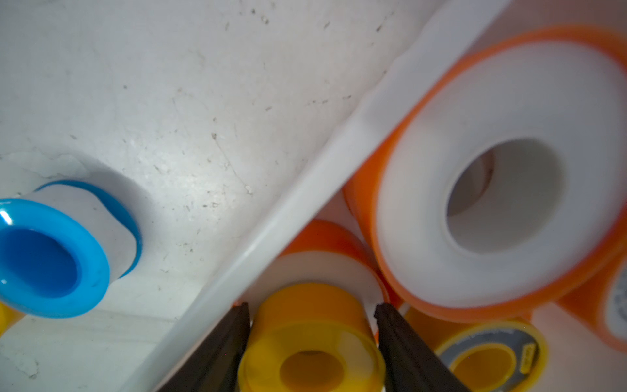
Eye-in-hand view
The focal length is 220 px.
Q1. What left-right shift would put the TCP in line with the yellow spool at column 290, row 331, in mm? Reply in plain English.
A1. Best guess: 7 mm left.

